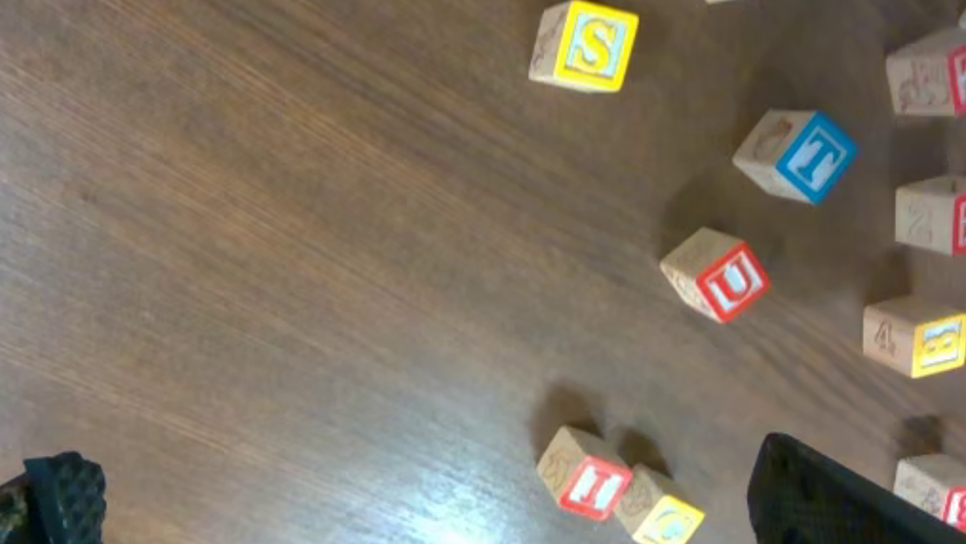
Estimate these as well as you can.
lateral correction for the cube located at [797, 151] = Right.
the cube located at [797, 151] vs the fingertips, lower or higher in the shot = Higher.
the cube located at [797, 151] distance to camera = 0.273 metres.
